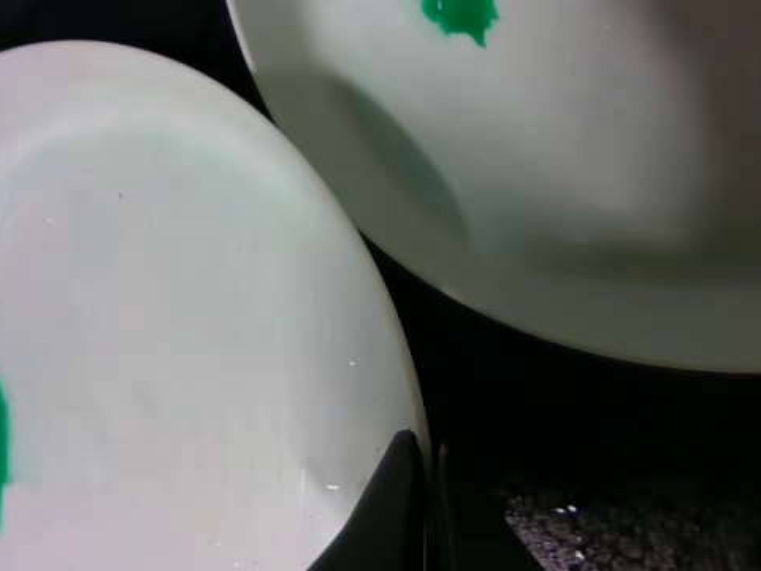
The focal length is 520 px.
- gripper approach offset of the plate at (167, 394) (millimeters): 34
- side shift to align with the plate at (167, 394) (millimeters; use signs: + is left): 64
